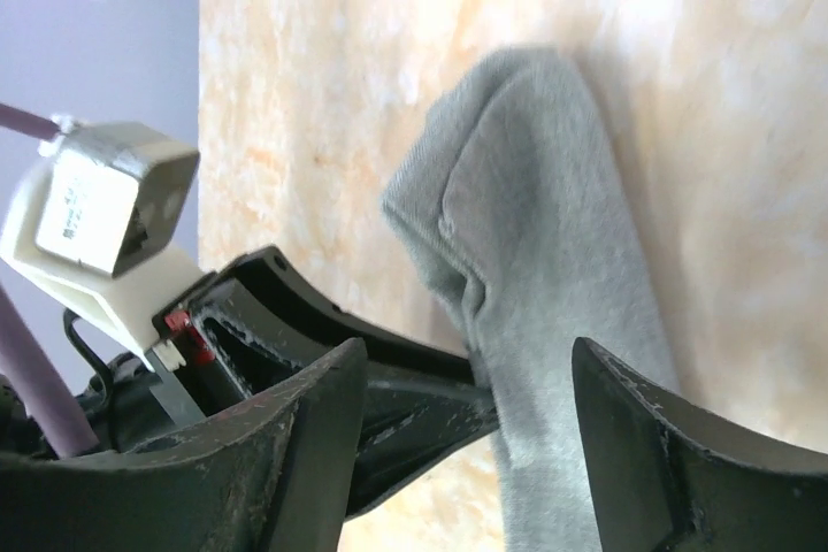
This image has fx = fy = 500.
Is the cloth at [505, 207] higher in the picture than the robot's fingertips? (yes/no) Yes.
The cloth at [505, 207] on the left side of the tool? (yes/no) No.
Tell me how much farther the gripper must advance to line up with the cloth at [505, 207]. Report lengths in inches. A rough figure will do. 2
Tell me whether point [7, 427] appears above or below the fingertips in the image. Below.
